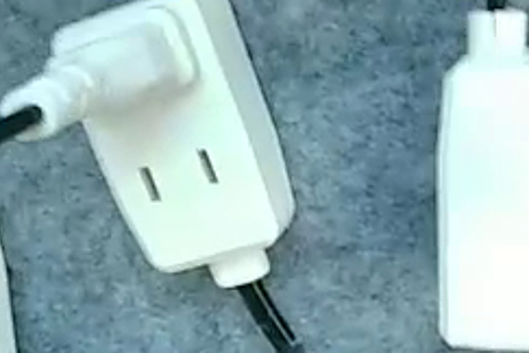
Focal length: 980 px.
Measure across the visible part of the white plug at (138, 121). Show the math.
Physical span ≈ 4.8 cm
Edges: (100, 13), (190, 268)
Span in the image = √((190 - 100)² + (268 - 13)²) = 270 px
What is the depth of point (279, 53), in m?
0.18
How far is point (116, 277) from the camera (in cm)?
20.7
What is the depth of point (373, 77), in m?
0.18
